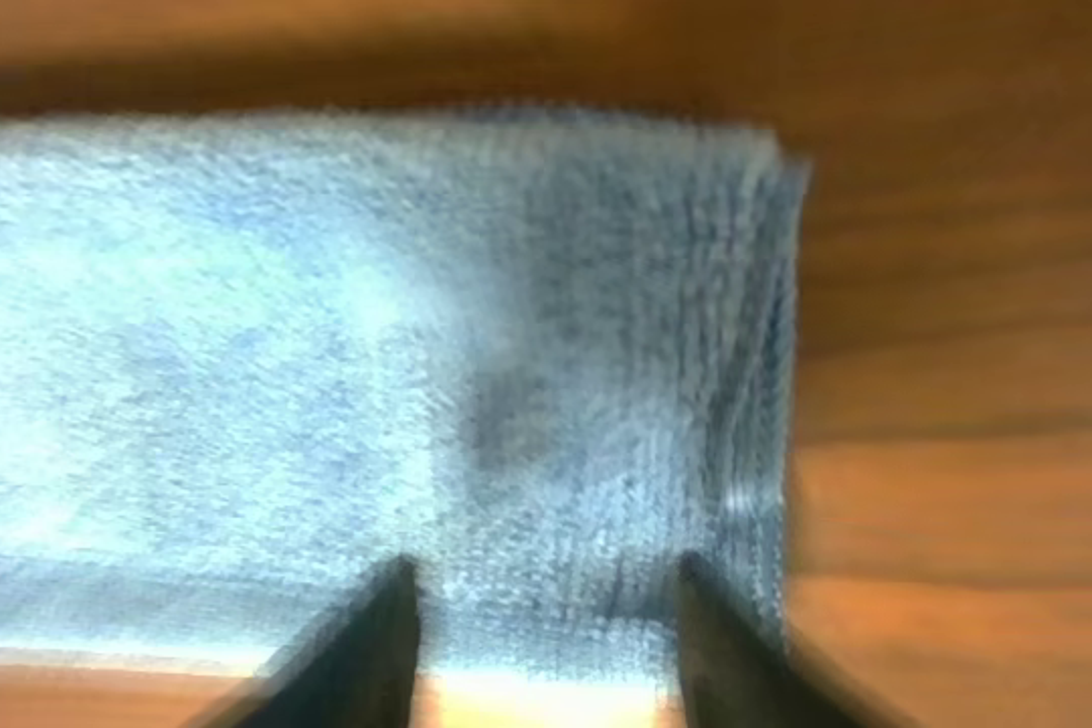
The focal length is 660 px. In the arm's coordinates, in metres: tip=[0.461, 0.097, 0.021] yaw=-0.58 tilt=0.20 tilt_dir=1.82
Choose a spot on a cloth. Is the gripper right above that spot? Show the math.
Cloth: pixel (308, 344)
Where the gripper would land: (555, 526)
Error right in the picture ≈ -0.043 m
Error up in the picture ≈ 0.031 m
Picture right, in the arm's axes = (cos(yaw), sin(yaw)) = (cos(-0.58), sin(-0.58)) = (0.836, -0.548)
Picture up, in the arm's axes = (-sin(yaw), cos(yaw)) = (0.548, 0.836)
Move = error right × picture right + error up × picture up = -0.043 × (0.836, -0.548) + 0.031 × (0.548, 0.836) = (-0.019, 0.049) m
Target = tip + move = (0.461, 0.097) + (-0.019, 0.049) = (0.442, 0.146) m
Distance to move = √((-0.019)² + 0.049²) = 0.053 m
Lined up (within 0.02 m)? 0.053 ≥ 0.02, so no
